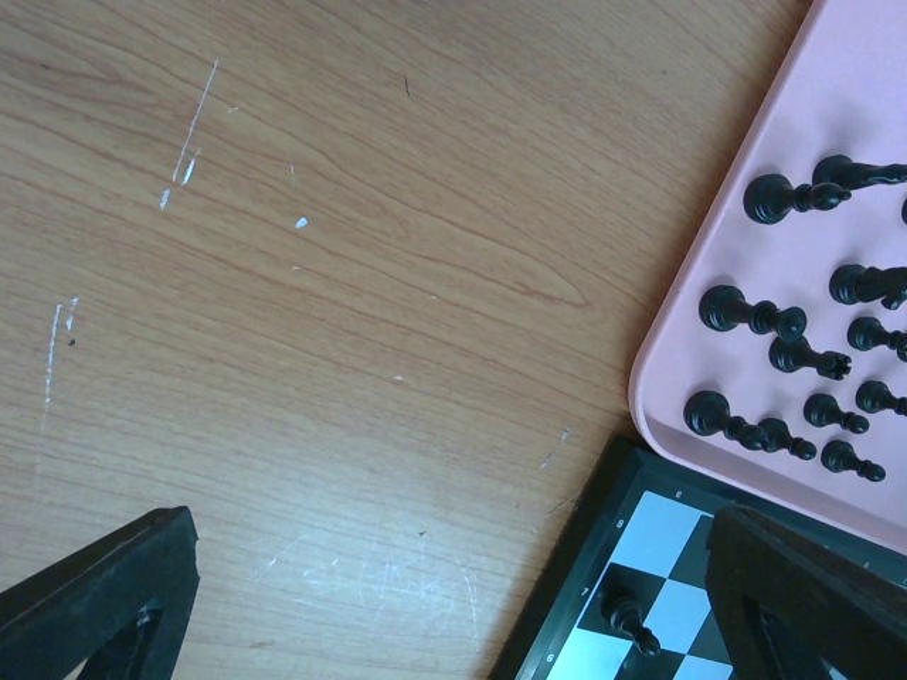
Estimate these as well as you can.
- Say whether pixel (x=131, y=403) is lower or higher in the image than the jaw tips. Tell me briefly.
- Pixel (x=131, y=403) is higher in the image.
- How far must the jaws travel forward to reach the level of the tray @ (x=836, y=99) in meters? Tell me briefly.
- About 0.163 meters along the axis.
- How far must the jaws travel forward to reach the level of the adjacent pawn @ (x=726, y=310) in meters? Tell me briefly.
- About 0.126 meters along the axis.
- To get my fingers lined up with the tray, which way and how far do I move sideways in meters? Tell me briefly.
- Maybe 0.150 meters right.
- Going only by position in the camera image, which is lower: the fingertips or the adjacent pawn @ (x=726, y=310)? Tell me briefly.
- The fingertips are lower in the camera image.
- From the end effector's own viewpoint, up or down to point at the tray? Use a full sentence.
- It has to go up to point at the tray.
